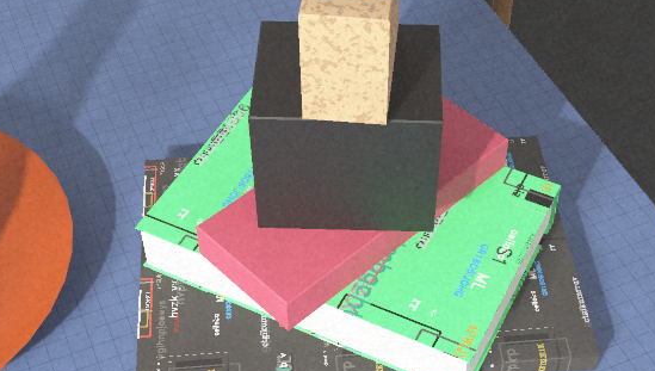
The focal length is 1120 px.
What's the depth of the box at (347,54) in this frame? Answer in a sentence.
Along the camera's viewing axis, the box at (347,54) is 18.8 in out.
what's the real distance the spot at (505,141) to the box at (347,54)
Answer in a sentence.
A straight line from the spot at (505,141) to the box at (347,54) would be 6.3 in long.
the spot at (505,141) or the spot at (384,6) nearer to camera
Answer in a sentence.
When the spot at (505,141) and the spot at (384,6) are compared by distance to the camera, the closer is the spot at (384,6).
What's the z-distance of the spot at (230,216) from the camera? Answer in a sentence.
By my estimate, the spot at (230,216) is 22.5 in from the camera.
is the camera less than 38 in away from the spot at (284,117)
yes
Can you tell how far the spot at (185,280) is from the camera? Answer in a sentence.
Seen from the camera, the spot at (185,280) lies at a depth of 24.1 in.
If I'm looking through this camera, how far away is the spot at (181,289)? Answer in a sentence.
The spot at (181,289) is at a depth of 24.0 in.
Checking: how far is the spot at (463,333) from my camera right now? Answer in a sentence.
Relative to the camera, the spot at (463,333) sits at a depth of 21.6 in.
